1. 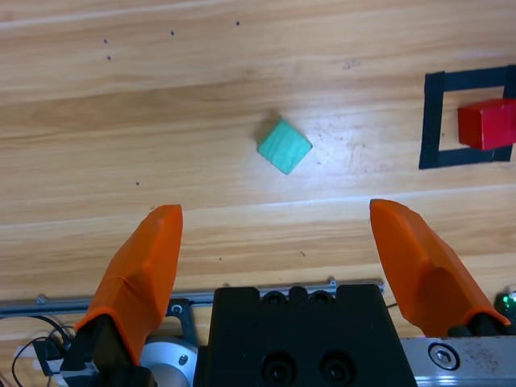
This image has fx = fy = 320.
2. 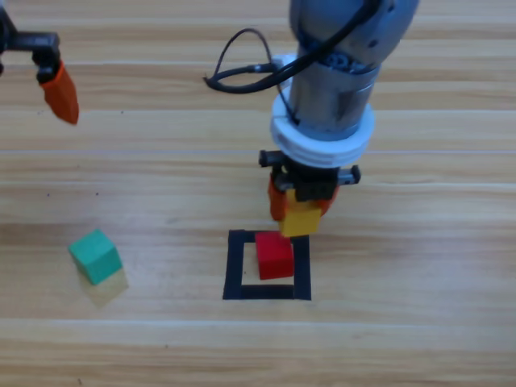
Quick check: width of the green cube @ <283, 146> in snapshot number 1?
4.0 centimeters
